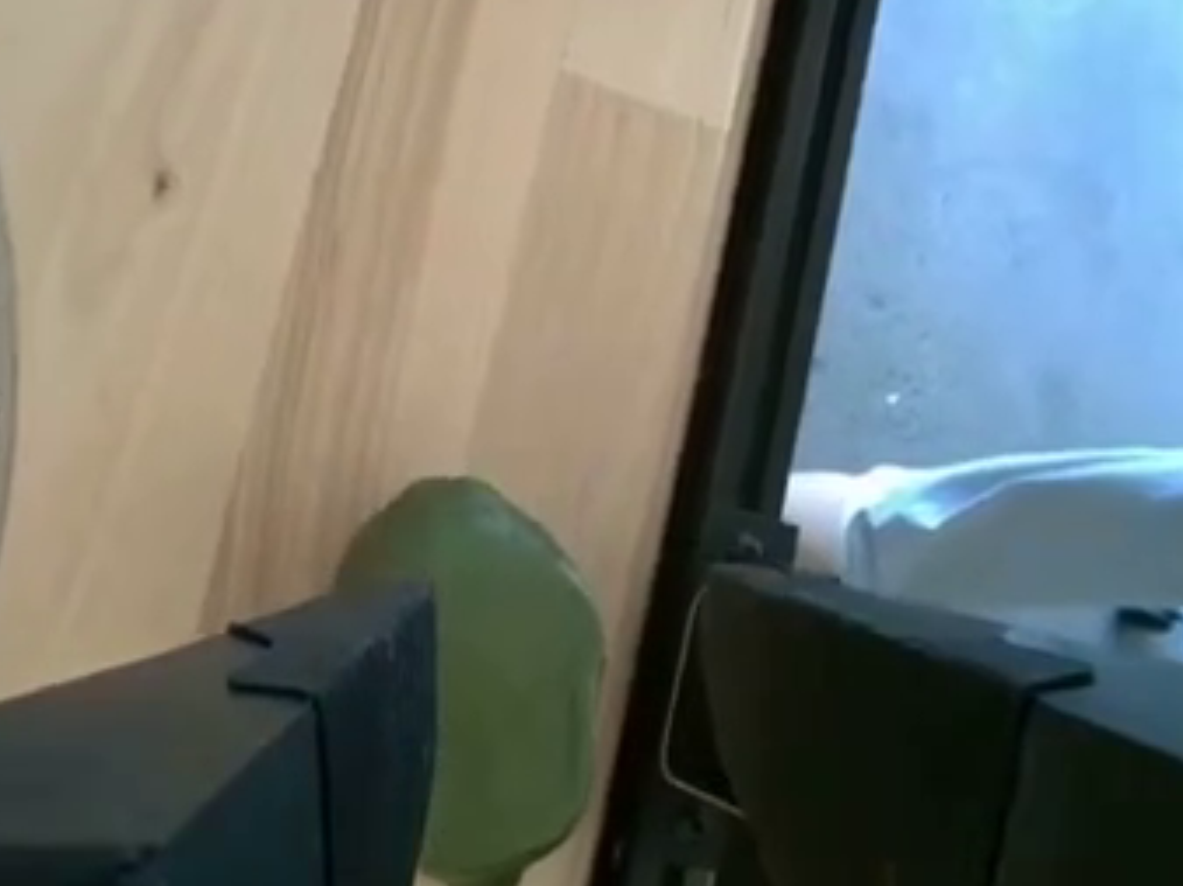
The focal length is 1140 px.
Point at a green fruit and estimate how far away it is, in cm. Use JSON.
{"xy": [484, 684], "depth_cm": 21.1}
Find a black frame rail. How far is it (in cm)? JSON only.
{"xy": [782, 285], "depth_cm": 28.4}
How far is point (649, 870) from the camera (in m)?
0.25
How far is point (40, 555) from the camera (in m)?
0.22
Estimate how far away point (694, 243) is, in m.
0.28
